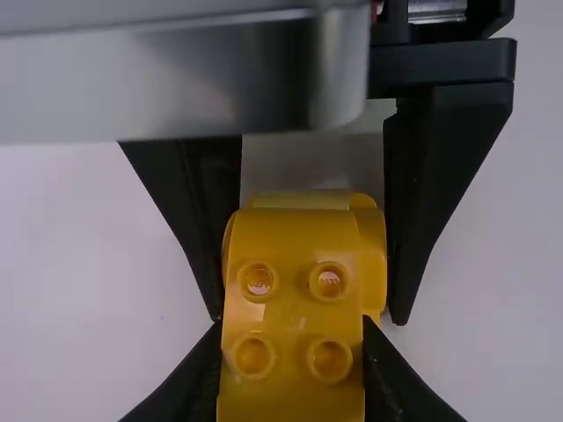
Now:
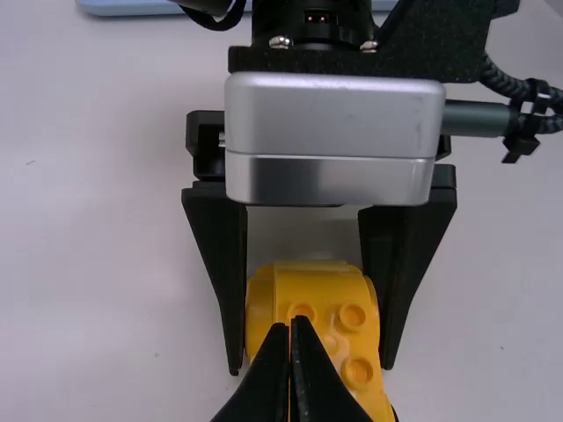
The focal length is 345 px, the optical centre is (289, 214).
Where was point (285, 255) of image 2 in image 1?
[294, 185]
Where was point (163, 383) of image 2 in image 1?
[154, 340]
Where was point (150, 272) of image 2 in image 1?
[137, 213]
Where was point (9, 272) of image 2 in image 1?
[0, 218]
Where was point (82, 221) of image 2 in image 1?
[65, 157]
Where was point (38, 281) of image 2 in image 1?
[27, 227]
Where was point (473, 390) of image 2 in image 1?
[543, 366]
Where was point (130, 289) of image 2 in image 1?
[117, 234]
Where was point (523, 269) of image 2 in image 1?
out of view
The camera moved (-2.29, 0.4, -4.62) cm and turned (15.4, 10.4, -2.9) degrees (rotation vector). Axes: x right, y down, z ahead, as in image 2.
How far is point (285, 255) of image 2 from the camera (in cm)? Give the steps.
Same point in image 1: (294, 185)
Lens distortion: small
Corrected for the turn = (294, 185) rotated by (-15.4, -10.4, 2.9) degrees = (229, 278)
Shift in x = 229 - 285 = -56 px
Pixels from centre = 229 - 289 = -60 px
Depth = (focal length * move right - pixels from centre * move ahead) / shift = (345 * (-2.29) - (-60) * (-4.62)) / (-56) = (-790.05 - 277.2) / (-56) = -1067.25 / (-56) = 19.1 cm
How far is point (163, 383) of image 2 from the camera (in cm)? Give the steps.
Same point in image 1: (154, 340)
Lens distortion: small
Corrected for the turn = (154, 340) rotated by (-15.4, -10.4, 2.9) degrees = (34, 471)
Shift in x = 34 - 163 = -129 px
Pixels from centre = 34 - 289 = -255 px
Depth = (focal length * move right - pixels from centre * move ahead) / shift = (345 * (-2.29) - (-255) * (-4.62)) / (-129) = (-790.05 - 1178.1) / (-129) = -1968.15 / (-129) = 15.3 cm
